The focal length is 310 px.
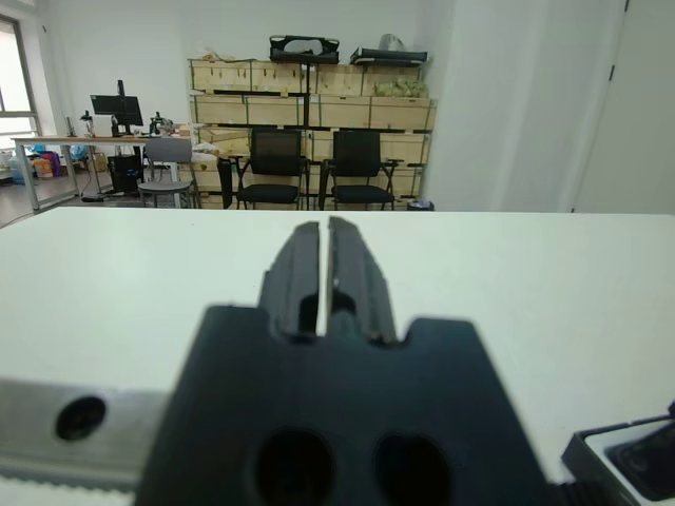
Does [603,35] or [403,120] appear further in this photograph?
[403,120]

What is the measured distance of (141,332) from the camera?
276mm

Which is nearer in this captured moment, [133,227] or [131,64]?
[133,227]

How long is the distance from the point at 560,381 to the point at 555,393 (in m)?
0.02

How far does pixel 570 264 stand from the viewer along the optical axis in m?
0.45

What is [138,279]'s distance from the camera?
0.37 metres

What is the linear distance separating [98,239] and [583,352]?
0.64 metres

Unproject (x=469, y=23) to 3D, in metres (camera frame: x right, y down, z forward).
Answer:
(1.129, -1.768, 2.343)

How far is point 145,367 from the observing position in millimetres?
234

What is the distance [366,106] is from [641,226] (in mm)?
2600

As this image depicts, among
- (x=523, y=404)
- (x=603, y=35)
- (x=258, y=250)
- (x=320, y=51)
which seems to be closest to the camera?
(x=523, y=404)

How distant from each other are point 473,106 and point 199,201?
251.8 centimetres

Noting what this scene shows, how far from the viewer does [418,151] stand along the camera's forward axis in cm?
296.1

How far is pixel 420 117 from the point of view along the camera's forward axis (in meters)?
2.90

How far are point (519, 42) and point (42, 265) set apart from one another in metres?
3.05

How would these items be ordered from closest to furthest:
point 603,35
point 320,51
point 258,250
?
point 258,250 → point 603,35 → point 320,51

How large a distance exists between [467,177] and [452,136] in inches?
14.66

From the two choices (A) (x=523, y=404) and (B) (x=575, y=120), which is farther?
(B) (x=575, y=120)

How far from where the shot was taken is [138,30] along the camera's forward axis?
128.34 inches

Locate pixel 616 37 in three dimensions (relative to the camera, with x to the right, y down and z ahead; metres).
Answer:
(2.030, -1.503, 2.026)

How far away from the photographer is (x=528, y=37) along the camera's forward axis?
222.7 centimetres

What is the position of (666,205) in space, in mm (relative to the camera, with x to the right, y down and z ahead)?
(1899, -277, 1643)

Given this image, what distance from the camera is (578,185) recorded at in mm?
2378
